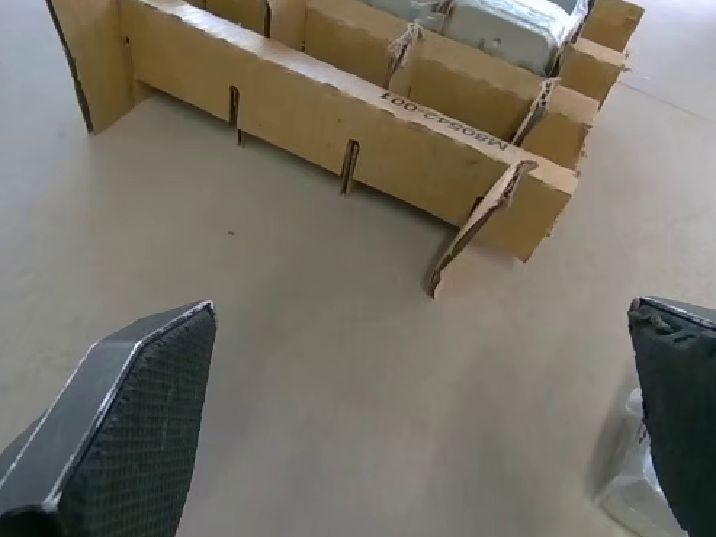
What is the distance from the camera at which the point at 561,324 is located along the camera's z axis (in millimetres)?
184

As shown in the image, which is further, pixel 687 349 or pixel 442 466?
pixel 442 466

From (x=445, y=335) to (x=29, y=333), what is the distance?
0.373ft

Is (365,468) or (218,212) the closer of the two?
(365,468)

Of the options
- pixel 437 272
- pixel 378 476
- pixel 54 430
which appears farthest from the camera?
pixel 437 272

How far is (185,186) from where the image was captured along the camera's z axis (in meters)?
0.194

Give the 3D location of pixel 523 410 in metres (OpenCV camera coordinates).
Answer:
(0.047, 0.040, 0.161)

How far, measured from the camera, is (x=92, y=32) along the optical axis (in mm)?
194

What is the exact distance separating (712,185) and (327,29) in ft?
0.596

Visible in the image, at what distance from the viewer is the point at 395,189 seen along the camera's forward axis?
0.620ft

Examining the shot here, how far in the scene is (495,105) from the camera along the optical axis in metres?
0.202

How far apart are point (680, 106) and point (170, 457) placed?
1.015 ft

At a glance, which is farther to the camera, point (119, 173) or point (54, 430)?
point (119, 173)

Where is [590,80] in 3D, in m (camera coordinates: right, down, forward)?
(0.089, -0.072, 0.218)

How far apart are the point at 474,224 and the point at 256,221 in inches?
2.82

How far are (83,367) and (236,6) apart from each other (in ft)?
0.610

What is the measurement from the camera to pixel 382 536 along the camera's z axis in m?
0.133

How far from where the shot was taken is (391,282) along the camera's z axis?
18.4 cm

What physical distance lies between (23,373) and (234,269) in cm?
6.2

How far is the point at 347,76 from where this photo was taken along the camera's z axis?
18.7cm

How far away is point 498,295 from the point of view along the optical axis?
0.617ft

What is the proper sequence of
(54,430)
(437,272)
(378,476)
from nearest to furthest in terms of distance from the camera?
(54,430) → (378,476) → (437,272)

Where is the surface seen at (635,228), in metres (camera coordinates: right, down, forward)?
(0.109, -0.016, 0.224)
